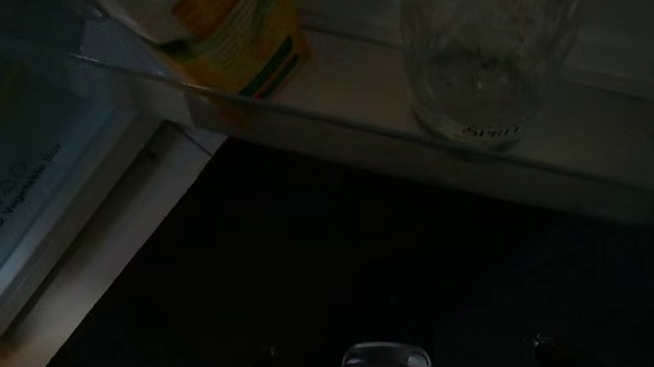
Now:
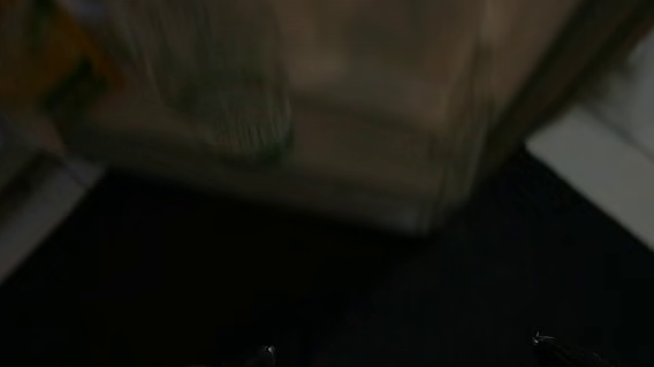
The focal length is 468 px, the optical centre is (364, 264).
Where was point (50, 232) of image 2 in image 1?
[178, 202]
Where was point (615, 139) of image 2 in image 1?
out of view
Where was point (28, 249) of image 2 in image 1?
[158, 218]
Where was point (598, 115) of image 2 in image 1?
out of view
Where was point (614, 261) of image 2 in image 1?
out of view
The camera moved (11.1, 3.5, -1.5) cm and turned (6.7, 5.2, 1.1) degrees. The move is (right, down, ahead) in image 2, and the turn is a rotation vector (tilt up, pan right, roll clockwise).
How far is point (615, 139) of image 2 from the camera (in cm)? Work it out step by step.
Match in image 1: out of view, so can't triangulate
Depth by eye ≈ 66.8 cm
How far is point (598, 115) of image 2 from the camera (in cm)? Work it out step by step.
Match in image 1: out of view, so can't triangulate
Depth by eye ≈ 67.3 cm
